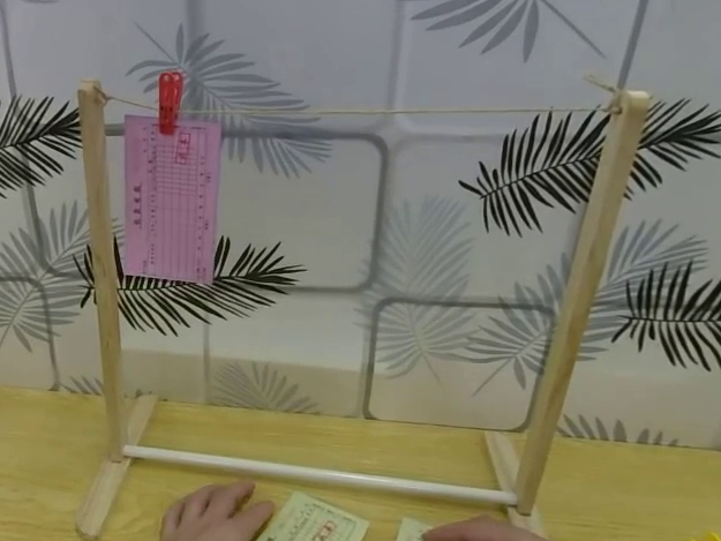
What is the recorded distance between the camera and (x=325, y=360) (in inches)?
28.36

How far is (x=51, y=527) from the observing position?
1.829 feet

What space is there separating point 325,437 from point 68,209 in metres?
0.423

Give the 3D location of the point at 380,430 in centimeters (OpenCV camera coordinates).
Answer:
(1.9, 21.1, 74.6)

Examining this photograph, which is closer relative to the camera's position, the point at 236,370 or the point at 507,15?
the point at 507,15

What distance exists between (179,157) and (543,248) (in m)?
0.391

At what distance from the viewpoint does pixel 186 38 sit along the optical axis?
544mm

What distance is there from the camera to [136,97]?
1.844 ft

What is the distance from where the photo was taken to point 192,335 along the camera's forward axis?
70.2cm

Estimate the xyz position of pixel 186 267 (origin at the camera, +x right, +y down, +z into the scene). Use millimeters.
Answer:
(-157, -3, 522)

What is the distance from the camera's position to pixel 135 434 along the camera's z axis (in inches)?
26.53

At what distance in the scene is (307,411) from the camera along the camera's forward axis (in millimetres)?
757

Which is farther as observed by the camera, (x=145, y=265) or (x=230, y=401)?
(x=230, y=401)

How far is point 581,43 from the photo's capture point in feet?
1.888

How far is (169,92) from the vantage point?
453 millimetres

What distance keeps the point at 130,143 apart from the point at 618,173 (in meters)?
0.375

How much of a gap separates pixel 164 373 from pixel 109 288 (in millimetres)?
254

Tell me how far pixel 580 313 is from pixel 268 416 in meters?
0.393

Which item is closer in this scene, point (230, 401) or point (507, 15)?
point (507, 15)

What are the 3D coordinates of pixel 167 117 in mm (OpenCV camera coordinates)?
(-156, -138, 460)

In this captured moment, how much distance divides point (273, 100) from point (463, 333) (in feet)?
1.160
